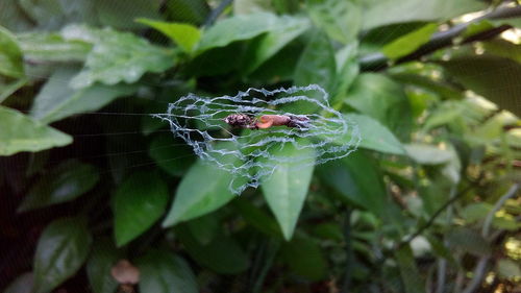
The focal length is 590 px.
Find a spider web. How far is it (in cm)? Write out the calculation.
Location: (262, 143)
Edge pixels: (155, 116), (360, 132)
Size in the image = sqrt((360 - 155)**2 + (132 - 116)**2) = 206 px
Real size ~ 5.3 cm
Depth = focal length * real size / size in the image = 590 * 5.3 / 206 = 15.2 cm
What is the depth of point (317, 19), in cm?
19.0
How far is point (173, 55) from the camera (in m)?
0.193
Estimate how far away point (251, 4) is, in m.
0.207
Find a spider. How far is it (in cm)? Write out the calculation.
Location: (266, 121)
Edge pixels: (224, 120), (308, 121)
Size in the image = sqrt((308 - 224)**2 + (121 - 120)**2) = 84 px
Real size ~ 2.0 cm
Depth = focal length * real size / size in the image = 590 * 2.0 / 84 = 14.0 cm
